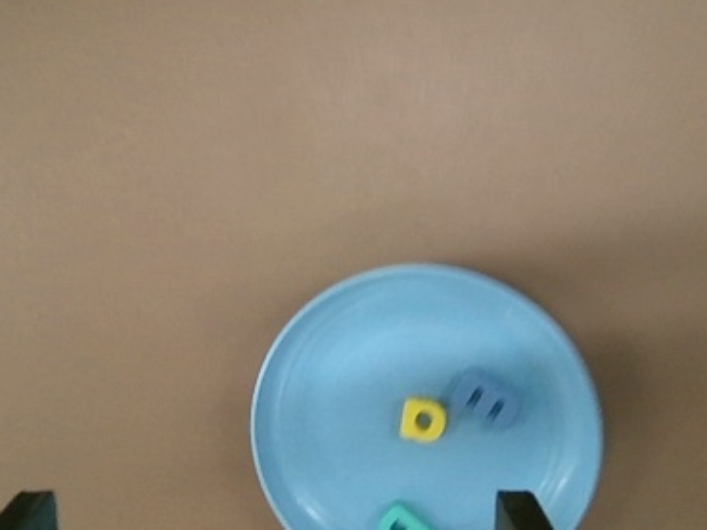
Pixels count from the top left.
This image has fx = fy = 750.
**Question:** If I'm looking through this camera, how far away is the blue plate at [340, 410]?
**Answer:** 17.8 in from the camera.

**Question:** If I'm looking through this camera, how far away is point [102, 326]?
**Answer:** 18.7 in from the camera.

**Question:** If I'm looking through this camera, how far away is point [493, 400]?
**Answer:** 17.2 in from the camera.

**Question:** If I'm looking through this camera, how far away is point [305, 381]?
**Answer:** 17.7 in from the camera.

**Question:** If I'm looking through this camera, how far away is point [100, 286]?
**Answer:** 18.5 in from the camera.

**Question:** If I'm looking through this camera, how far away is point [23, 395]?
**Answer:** 19.3 in from the camera.

